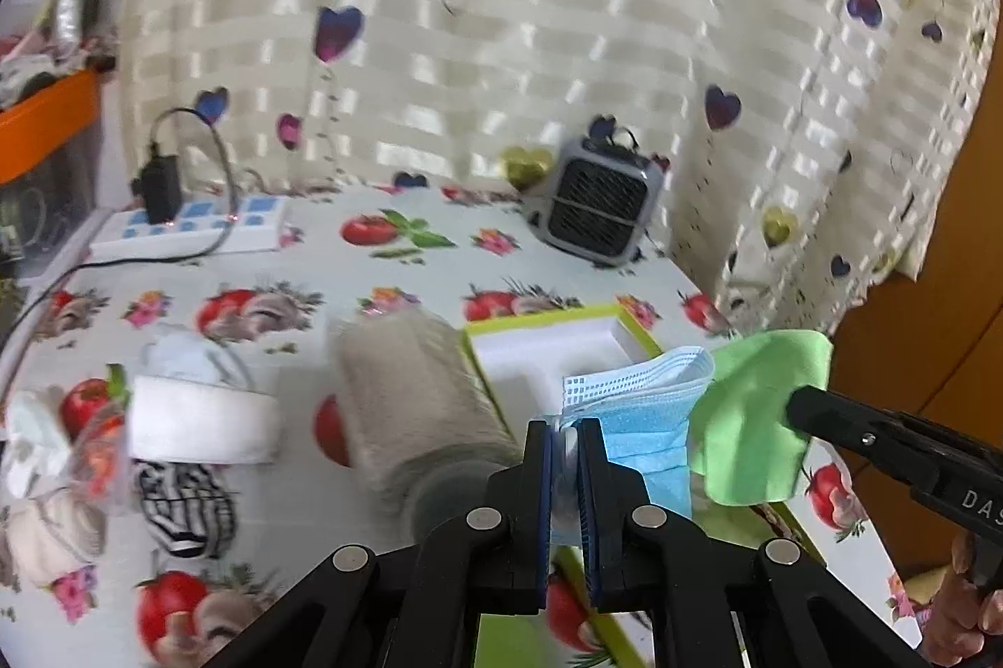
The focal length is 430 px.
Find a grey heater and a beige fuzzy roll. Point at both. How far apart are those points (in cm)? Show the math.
Grey heater: at (595, 211), depth ≈ 45.9 cm
Beige fuzzy roll: at (413, 398), depth ≈ 21.2 cm
Offset across the image ≈ 19.7 cm
Depth offset = 45.9 - 21.2 = 24.7 cm
Total distance = sqrt(offset across the image^2 + depth offset^2) = sqrt(19.7^2 + 24.7^2) = 31.6 cm
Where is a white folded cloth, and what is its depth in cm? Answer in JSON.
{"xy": [203, 427], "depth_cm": 17.8}
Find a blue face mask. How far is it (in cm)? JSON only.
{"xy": [644, 414], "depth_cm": 14.1}
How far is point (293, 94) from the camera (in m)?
0.377
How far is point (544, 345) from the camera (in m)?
0.361
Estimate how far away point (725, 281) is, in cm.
63.2
